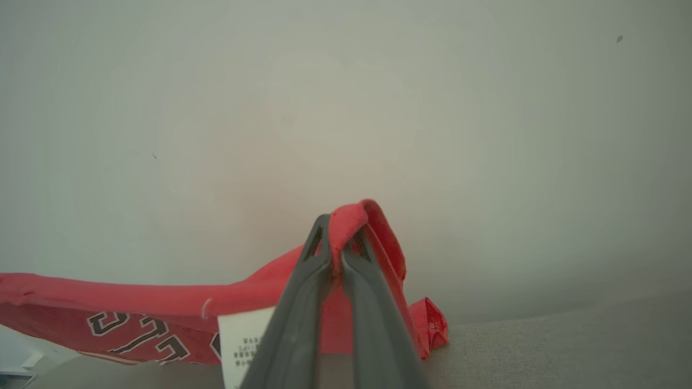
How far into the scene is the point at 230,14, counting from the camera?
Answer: 11.4 inches
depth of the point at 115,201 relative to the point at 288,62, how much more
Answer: 5.4 inches
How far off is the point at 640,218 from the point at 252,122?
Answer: 19.6 inches
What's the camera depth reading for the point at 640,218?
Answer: 12.1 inches
